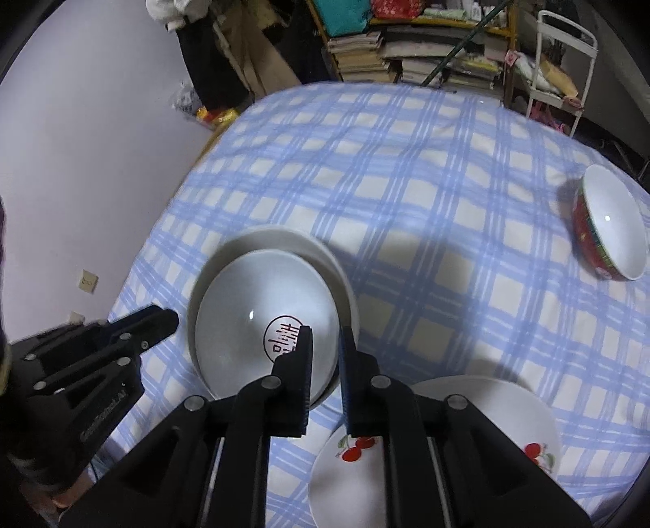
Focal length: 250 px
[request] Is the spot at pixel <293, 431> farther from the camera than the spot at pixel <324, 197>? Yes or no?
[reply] no
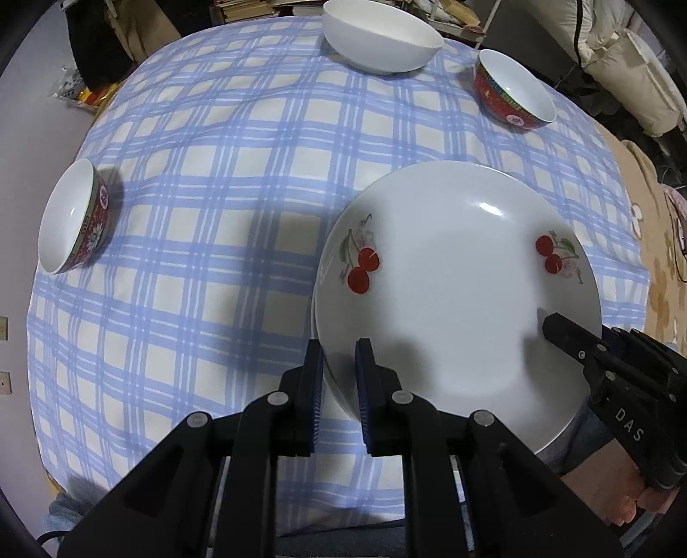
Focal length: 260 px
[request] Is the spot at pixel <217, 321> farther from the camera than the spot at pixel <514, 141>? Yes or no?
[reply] no
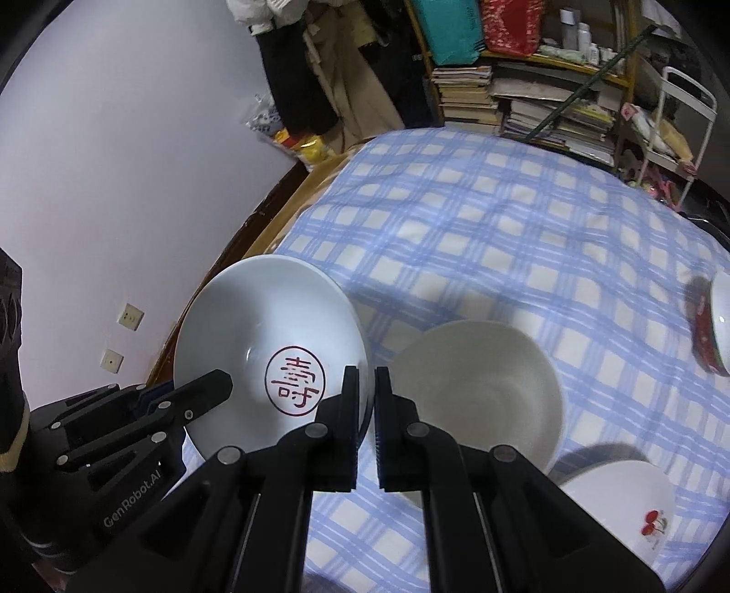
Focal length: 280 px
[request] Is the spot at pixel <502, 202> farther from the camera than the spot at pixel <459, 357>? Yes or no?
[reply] yes
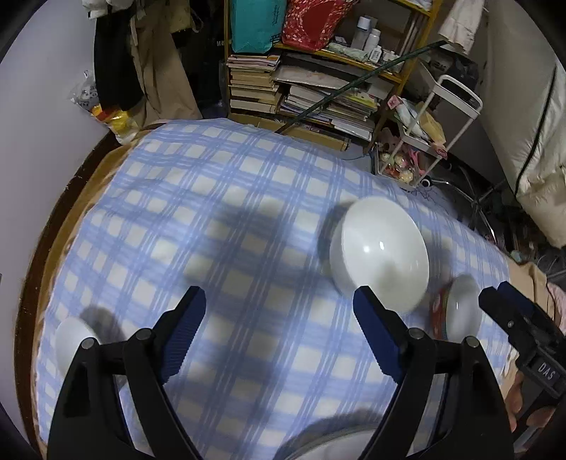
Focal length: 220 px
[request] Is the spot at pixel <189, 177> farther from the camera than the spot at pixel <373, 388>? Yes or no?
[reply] yes
